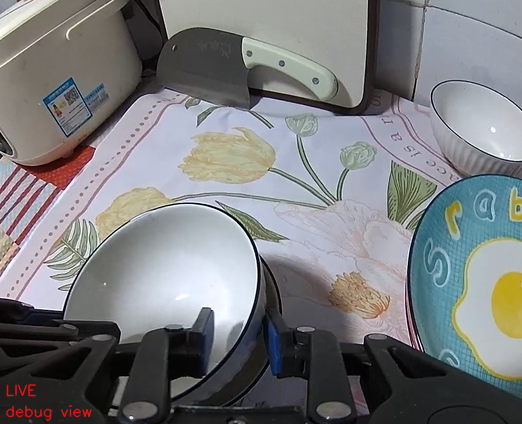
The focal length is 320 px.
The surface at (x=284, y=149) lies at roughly 0.322 meters from the camera.
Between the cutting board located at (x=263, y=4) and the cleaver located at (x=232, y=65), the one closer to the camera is the cutting board.
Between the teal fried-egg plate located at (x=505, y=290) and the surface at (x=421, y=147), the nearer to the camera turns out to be the teal fried-egg plate located at (x=505, y=290).
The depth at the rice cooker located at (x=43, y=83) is 0.292 meters.
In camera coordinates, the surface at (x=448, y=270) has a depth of 0.201 meters.
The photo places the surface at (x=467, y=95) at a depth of 0.277 meters.
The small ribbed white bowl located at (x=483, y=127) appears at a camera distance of 0.275 meters.
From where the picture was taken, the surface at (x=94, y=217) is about 0.308 meters away.
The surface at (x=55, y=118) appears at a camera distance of 0.327 meters.
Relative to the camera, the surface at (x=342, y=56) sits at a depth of 0.297 meters.
